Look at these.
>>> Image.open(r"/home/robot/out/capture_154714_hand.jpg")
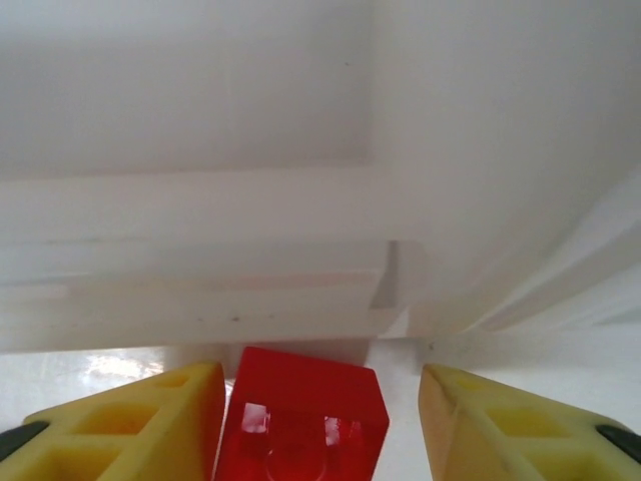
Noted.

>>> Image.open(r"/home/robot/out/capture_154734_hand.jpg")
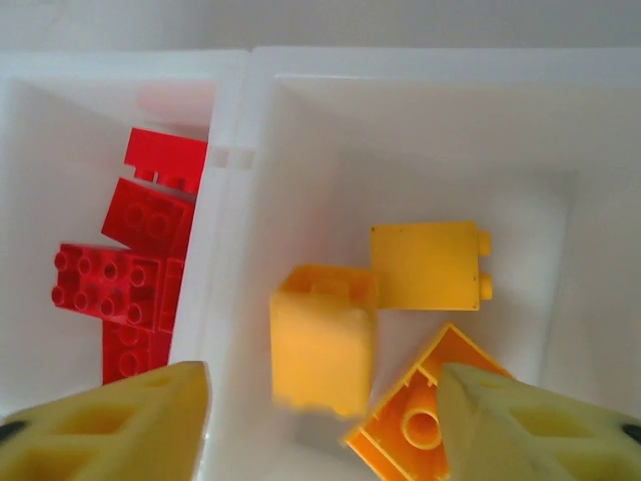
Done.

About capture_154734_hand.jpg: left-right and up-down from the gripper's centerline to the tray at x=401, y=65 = Right 21 mm and up 67 mm
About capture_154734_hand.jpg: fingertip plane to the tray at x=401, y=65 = 52 mm
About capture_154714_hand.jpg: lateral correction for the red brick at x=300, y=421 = Left 5 mm
